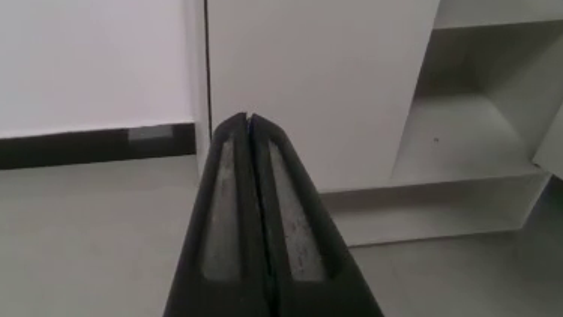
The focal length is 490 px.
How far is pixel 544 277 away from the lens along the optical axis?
0.665 m

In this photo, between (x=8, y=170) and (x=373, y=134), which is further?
(x=8, y=170)

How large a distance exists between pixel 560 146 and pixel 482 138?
87 mm

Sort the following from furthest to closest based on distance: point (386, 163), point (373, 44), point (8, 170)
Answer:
point (8, 170), point (386, 163), point (373, 44)

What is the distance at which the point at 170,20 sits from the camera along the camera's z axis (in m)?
0.621

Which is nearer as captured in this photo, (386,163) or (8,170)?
(386,163)

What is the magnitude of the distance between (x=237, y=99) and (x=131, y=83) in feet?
0.871

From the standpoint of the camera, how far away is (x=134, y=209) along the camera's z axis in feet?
2.173

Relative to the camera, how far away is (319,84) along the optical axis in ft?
1.547

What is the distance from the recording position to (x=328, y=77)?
1.538 feet

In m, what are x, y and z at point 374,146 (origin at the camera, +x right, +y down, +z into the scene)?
(0.096, -0.013, 0.537)

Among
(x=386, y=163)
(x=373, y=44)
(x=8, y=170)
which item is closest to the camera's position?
(x=373, y=44)

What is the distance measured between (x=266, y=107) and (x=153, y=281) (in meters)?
0.272

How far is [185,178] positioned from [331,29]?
14.01 inches

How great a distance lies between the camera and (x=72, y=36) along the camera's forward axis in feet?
1.978

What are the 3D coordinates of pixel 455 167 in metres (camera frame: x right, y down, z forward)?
(0.202, 0.010, 0.616)

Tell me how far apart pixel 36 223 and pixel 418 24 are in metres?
0.527

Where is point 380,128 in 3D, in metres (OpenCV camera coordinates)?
(0.099, -0.031, 0.523)

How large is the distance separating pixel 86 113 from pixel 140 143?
0.299 ft

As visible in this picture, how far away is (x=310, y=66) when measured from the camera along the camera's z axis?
45.7 centimetres

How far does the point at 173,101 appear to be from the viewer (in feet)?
2.274

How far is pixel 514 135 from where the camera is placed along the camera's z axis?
2.156 feet
